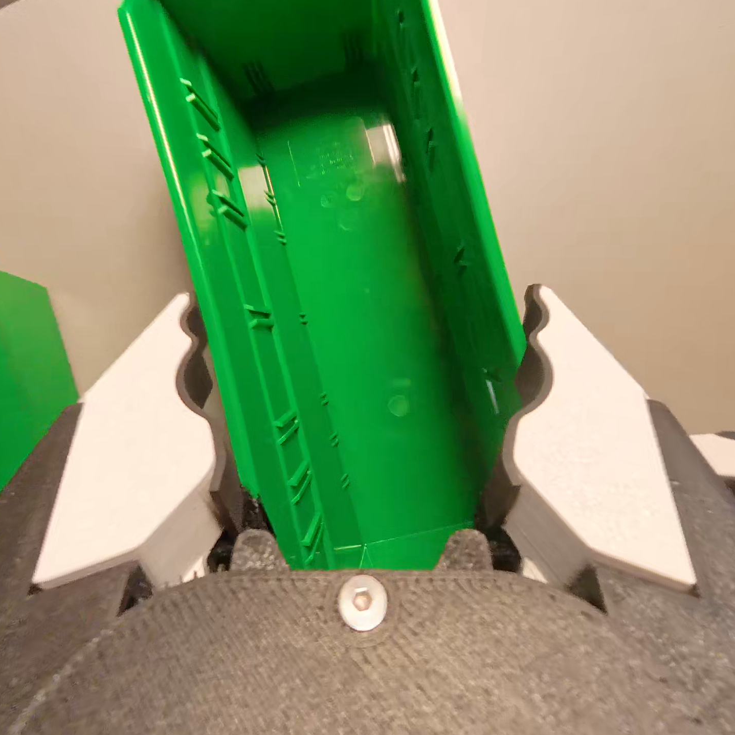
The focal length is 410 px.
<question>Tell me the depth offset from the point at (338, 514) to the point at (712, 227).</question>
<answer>2.1 inches.</answer>
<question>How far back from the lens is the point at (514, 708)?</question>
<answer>1.8 inches.</answer>
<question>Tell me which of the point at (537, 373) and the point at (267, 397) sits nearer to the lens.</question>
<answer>The point at (537, 373).</answer>
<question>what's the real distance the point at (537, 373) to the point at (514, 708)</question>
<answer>2.5 inches.</answer>
